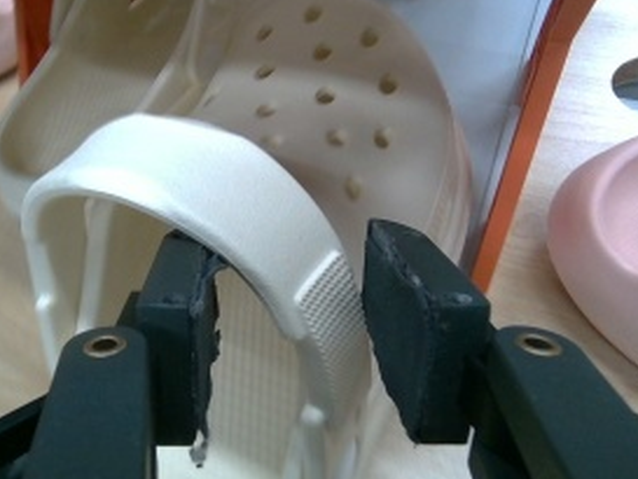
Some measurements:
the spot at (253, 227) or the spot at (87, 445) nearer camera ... spot at (87, 445)
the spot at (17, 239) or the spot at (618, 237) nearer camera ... spot at (618, 237)
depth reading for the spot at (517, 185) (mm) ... 186
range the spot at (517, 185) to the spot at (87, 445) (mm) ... 168
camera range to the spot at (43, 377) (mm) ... 206
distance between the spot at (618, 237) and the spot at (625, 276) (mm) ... 16
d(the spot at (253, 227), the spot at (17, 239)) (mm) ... 219
